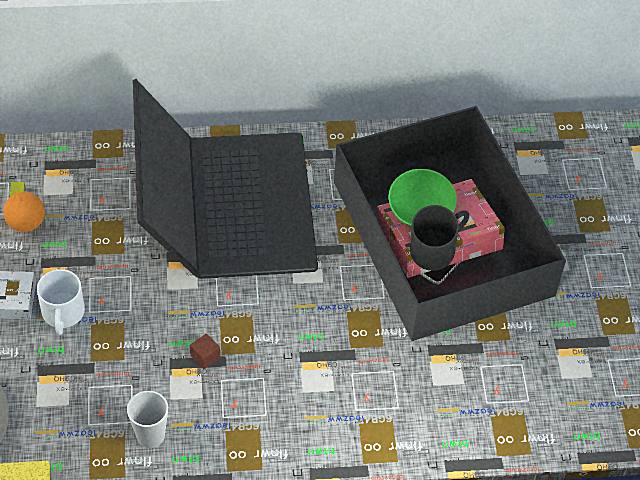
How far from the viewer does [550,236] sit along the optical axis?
9.133 ft

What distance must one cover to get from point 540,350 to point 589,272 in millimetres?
211

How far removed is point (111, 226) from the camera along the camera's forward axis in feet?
9.544

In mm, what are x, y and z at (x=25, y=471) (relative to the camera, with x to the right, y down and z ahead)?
(-507, 399, 2564)

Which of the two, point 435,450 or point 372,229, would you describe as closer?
point 435,450

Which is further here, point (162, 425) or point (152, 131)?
point (152, 131)

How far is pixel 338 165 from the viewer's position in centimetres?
292.5

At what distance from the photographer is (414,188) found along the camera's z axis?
287.8cm

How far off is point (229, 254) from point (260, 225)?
0.301ft

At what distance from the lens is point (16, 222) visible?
9.335 feet

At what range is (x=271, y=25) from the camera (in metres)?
2.936

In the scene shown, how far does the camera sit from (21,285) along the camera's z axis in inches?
109.44

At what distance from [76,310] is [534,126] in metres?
1.030

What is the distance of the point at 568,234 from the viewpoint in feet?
9.639

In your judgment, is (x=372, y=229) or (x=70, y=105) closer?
(x=372, y=229)

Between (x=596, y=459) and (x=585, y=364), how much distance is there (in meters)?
0.197

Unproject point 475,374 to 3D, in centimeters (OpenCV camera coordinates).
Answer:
(28.7, 24.8, 274.2)
